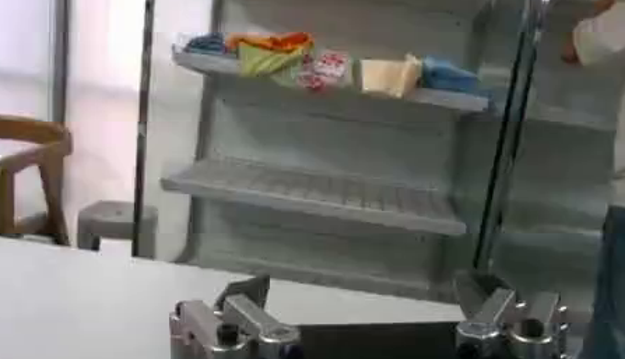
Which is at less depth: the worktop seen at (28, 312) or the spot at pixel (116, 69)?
The worktop seen at (28, 312).
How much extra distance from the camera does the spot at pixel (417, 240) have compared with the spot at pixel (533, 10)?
Approximately 0.59 m.
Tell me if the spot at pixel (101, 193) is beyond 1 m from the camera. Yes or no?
Yes.
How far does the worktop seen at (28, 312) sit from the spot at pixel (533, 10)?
Approximately 1.15 m.
